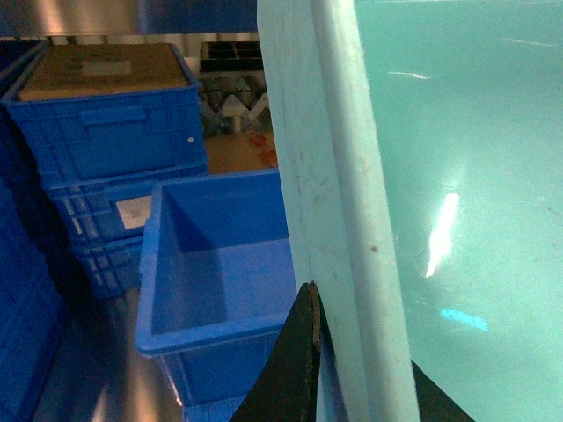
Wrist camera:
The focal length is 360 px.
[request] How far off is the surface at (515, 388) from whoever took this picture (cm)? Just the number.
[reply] 14.6
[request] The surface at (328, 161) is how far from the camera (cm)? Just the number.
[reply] 6.6
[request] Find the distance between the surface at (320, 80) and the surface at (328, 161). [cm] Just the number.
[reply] 1.4
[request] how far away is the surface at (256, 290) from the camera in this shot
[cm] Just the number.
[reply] 63.4
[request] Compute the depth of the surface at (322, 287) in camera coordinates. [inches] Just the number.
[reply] 3.5
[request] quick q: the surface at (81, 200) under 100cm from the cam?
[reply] Yep.
